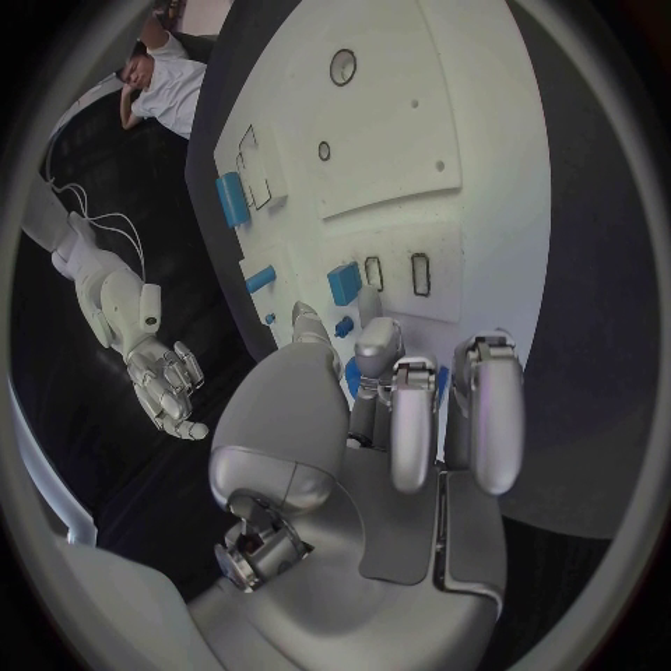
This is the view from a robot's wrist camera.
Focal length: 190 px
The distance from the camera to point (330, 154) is 11 cm.
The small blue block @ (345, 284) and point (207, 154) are 39 cm apart.
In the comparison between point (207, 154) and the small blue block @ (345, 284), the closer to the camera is the small blue block @ (345, 284).
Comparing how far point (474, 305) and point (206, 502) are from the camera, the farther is point (206, 502).
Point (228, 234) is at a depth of 32 cm.
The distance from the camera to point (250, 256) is 26 cm.
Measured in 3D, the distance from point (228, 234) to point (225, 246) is 5 cm.
